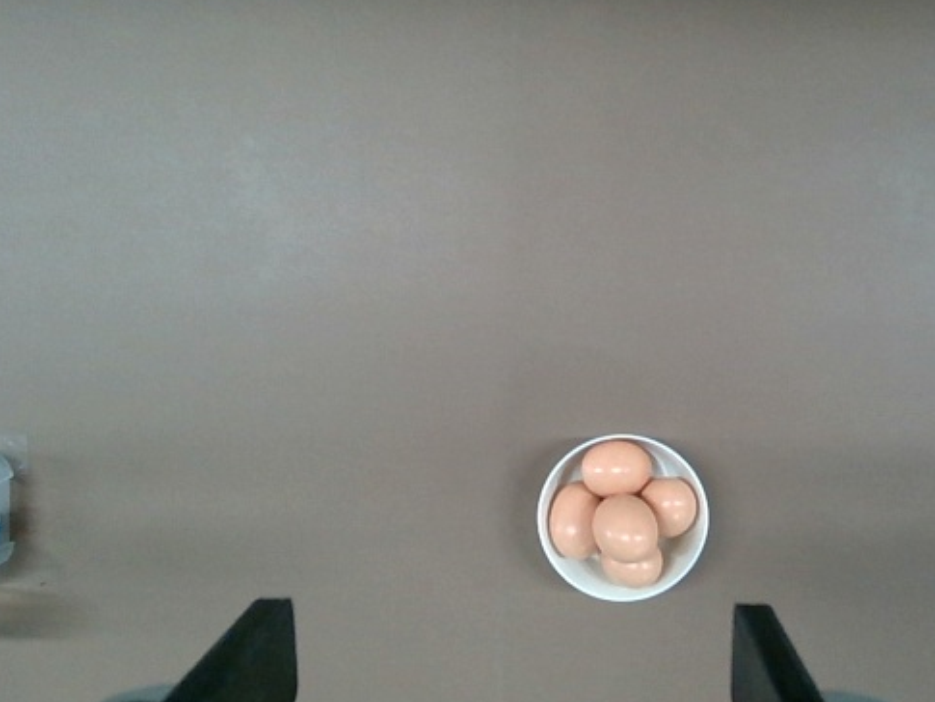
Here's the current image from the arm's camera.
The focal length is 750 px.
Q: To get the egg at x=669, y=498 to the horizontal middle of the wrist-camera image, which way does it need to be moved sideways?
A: left
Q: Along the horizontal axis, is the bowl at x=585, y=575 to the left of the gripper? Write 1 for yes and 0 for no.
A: 0
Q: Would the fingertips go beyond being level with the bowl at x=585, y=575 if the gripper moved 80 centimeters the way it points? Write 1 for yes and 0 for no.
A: 1
